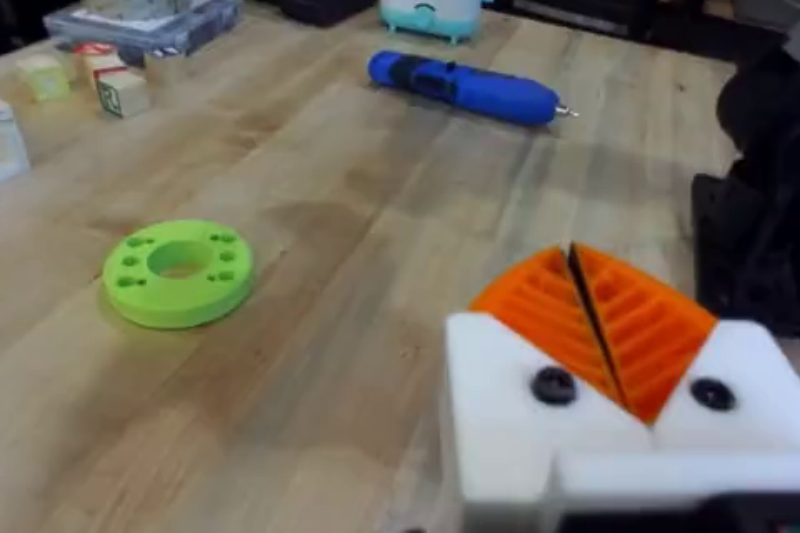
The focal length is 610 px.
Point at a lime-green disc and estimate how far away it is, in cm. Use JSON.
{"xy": [180, 264], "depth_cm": 40.2}
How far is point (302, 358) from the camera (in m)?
0.36
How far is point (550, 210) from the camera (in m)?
0.51
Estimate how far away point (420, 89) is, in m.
0.64
